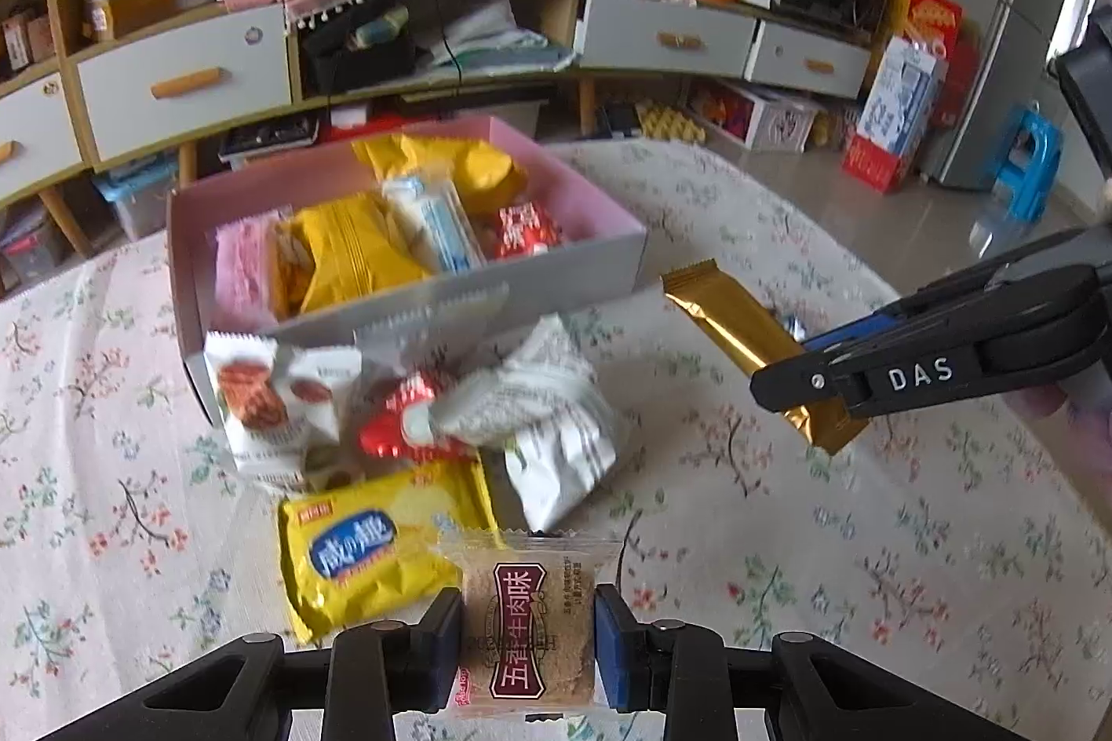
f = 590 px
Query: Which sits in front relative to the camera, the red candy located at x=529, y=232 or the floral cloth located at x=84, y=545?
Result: That's the floral cloth.
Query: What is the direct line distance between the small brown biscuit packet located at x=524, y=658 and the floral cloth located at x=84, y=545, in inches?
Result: My estimate is 8.8 in.
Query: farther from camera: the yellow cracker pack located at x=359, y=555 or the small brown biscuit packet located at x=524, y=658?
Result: The yellow cracker pack is farther.
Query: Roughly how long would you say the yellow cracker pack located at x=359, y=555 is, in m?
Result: Roughly 0.085 m at its longest.
